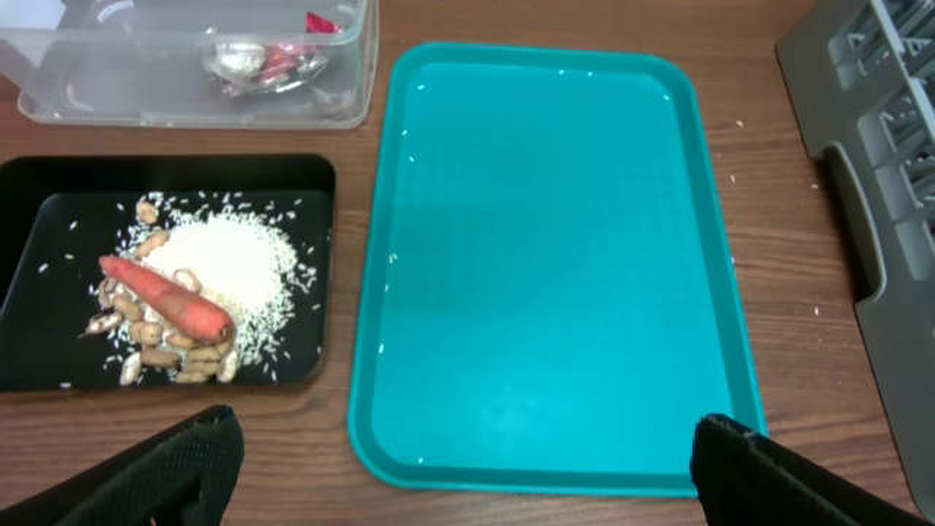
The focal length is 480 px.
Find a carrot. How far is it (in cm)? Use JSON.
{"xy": [199, 319], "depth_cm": 32.1}
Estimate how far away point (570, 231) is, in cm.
41.6
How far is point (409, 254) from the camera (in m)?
0.398
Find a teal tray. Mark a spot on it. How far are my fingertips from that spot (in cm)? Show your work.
Where the fingertips would meet: at (464, 432), depth ≈ 9.5 cm
Teal tray: at (552, 351), depth ≈ 37.3 cm
Ahead = object depth - fingertip depth = 37.3 - 9.5 = 27.8 cm
Right of the fingertips ≈ 6.7 cm
Down from the fingertips ≈ 3.5 cm
Distance = √(ahead² + right² + down²) = √(27.8² + 6.7² + 3.5²) = 28.8 cm
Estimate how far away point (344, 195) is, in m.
0.420
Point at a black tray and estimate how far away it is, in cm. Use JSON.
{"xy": [60, 190], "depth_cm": 40.0}
